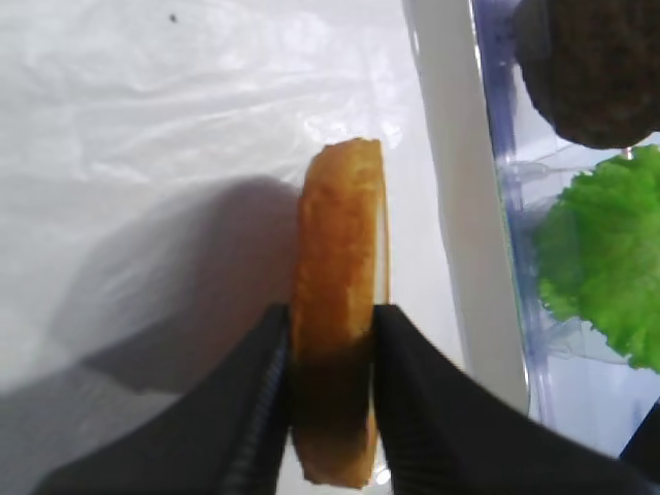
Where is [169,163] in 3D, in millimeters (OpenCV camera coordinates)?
(-49, -18, 152)

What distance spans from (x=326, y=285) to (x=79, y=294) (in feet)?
0.24

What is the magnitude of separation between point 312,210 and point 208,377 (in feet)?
0.13

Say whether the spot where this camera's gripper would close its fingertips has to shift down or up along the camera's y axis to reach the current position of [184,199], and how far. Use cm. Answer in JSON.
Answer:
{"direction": "up", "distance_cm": 3.6}

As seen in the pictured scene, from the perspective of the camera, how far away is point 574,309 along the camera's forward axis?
0.28m

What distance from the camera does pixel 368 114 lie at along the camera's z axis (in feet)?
0.67

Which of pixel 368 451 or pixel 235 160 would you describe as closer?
pixel 368 451

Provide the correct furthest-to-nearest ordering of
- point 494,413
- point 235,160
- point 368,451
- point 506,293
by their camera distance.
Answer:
point 506,293 → point 235,160 → point 368,451 → point 494,413

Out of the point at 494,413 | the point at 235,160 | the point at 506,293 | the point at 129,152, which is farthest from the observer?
the point at 506,293

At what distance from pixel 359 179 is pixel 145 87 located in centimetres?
7.6

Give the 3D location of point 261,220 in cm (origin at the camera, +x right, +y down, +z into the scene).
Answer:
(-2.4, -0.1, 17.3)

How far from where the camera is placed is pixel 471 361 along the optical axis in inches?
9.96

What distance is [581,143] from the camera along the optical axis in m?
0.24

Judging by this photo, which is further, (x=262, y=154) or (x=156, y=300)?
(x=262, y=154)

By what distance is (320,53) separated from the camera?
0.620 feet

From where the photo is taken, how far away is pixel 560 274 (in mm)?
277

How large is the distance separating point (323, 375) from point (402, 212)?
12.3 centimetres

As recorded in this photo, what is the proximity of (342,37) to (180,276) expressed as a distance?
110mm

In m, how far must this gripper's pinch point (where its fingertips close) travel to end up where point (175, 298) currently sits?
0.06

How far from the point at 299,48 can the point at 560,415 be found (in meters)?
0.27

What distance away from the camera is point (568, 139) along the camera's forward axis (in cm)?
24.4

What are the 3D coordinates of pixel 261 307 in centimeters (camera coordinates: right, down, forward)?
(-2.4, 2.9, 17.4)

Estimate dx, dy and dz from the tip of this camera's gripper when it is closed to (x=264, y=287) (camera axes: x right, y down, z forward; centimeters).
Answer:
(-2.4, -0.6, 5.3)

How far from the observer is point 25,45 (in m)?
0.13

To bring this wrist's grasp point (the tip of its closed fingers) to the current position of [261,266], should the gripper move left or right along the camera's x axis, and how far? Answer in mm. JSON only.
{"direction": "left", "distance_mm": 25}

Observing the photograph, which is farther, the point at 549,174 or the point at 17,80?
the point at 549,174

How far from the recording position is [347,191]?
0.11 metres
